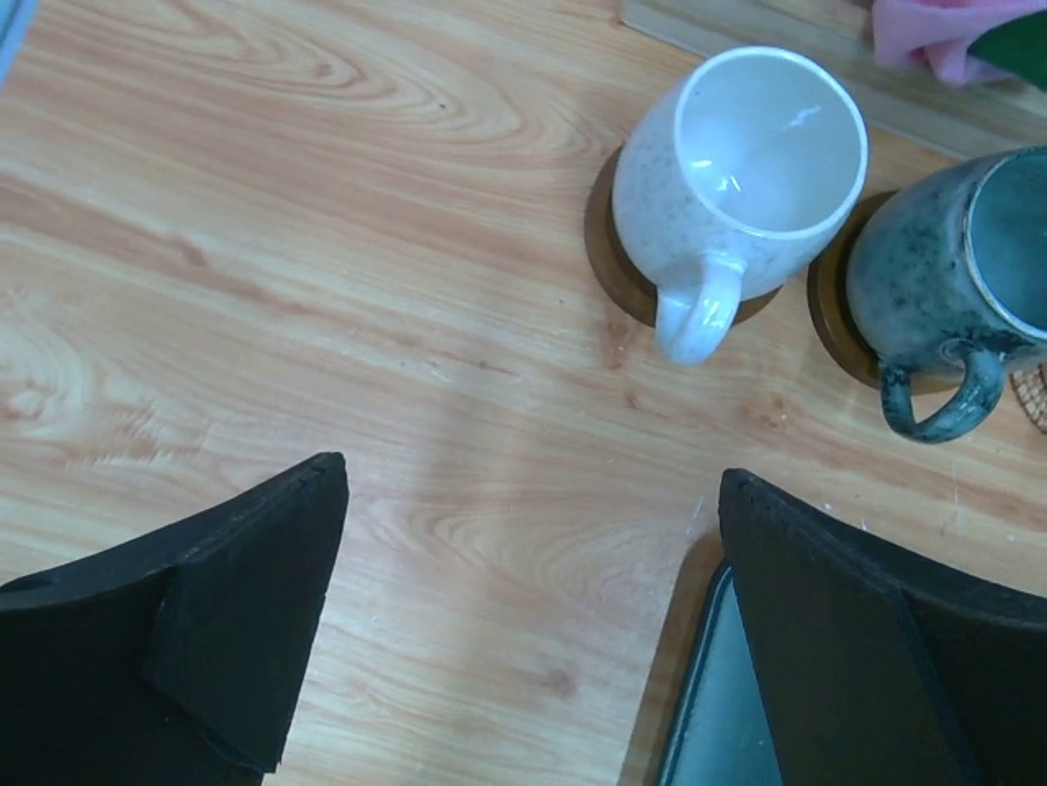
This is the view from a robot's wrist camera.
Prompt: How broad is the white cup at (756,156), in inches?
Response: 3.5

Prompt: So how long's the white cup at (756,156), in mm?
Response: 126

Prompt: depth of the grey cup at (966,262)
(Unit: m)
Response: 0.243

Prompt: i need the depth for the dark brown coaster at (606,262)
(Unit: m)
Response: 0.315

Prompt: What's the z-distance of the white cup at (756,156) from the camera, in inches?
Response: 11.8

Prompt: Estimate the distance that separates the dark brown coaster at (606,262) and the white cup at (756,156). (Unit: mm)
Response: 86

